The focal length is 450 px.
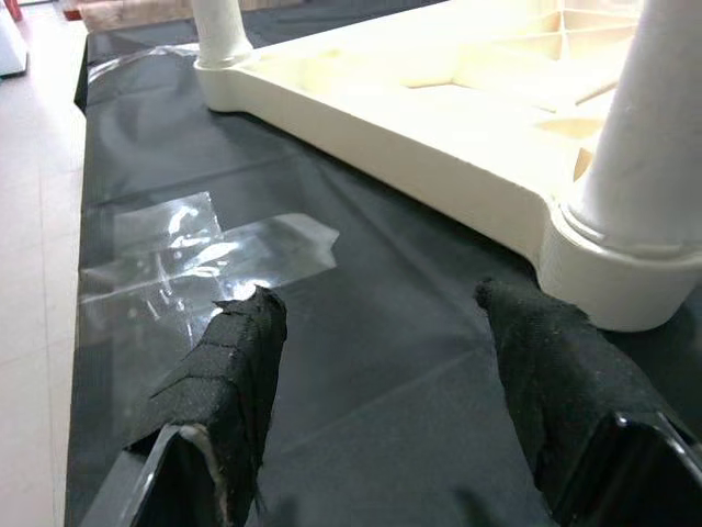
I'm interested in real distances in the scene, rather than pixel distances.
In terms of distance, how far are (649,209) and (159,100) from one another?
1.317ft

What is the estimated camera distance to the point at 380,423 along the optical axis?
15.1 cm

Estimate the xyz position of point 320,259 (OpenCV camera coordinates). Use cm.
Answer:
(-1.6, -0.2, 21.8)

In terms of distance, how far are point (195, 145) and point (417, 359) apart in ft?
0.805

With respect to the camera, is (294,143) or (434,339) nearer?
(434,339)

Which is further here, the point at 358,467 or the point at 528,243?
the point at 528,243

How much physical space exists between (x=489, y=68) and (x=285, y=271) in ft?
0.877

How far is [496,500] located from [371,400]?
0.050 meters

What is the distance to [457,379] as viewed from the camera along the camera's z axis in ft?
0.529

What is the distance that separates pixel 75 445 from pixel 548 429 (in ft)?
0.512

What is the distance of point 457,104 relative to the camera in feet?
1.169

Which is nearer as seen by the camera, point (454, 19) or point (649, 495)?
point (649, 495)

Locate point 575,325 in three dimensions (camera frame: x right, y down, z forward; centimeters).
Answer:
(3.7, 1.0, 7.4)

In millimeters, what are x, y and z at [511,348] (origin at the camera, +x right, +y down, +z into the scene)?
(31, 17, 88)

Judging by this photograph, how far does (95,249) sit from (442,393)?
19.6cm

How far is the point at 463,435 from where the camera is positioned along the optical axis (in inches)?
5.72

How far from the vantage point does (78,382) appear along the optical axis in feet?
0.570

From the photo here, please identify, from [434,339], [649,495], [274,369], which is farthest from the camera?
[434,339]

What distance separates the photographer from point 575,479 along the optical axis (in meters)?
0.066

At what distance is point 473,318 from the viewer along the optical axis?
0.598 feet

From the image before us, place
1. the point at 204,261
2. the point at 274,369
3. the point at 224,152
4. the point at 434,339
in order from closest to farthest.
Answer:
the point at 274,369 → the point at 434,339 → the point at 204,261 → the point at 224,152

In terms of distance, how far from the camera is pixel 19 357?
1063 millimetres

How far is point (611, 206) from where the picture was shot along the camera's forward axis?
15.0cm
